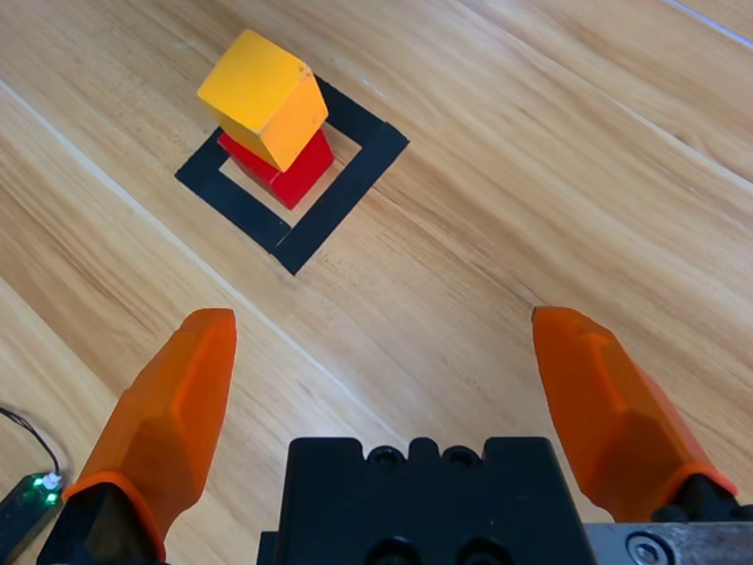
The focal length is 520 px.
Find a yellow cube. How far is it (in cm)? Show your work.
Position in the image: (261, 91)
Edges: (218, 63), (313, 134)
Apparent size = √((313 − 218)² + (134 − 63)²) = 119 px
Physical size ≈ 5.3 cm
Distance from the camera = focal length × physical size ÷ apparent size = 520 × 5.3 ÷ 119 = 23.2 cm
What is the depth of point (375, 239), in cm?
29.1
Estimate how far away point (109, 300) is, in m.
0.307
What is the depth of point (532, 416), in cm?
26.3
